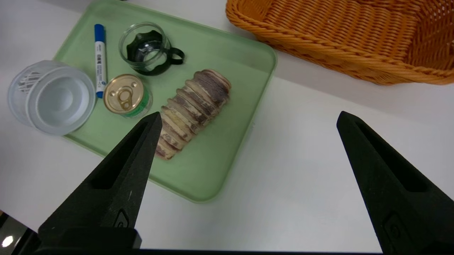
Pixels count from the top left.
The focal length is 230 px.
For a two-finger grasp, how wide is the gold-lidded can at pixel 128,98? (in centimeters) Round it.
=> Probably around 7cm.
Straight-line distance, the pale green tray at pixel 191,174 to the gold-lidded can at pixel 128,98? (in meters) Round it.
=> It's about 0.15m.
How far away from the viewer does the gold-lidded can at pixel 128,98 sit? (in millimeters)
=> I'd estimate 347mm.
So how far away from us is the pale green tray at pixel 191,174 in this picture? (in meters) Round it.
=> About 0.34m.
